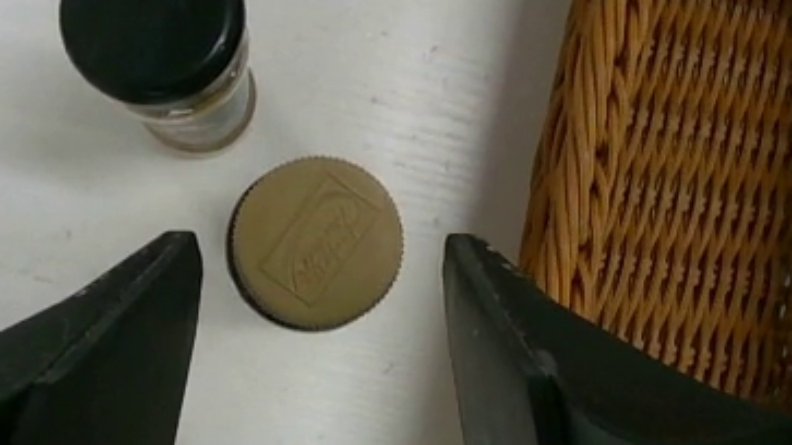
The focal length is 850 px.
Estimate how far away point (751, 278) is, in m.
0.288
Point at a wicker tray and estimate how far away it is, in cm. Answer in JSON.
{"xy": [690, 59], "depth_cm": 29.5}
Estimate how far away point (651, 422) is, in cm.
6.6
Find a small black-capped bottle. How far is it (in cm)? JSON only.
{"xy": [151, 25], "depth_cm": 18.7}
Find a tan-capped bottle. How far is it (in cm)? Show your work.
Pixel: (317, 245)
Opposite edges: (315, 155), (315, 330)
Span in the image = 330 − 155 = 175 px
Real span ≈ 2.8 cm
Depth = focal length × real span ÷ span in the image = 850 × 2.8 ÷ 175 = 13.6 cm
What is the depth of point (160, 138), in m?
0.278
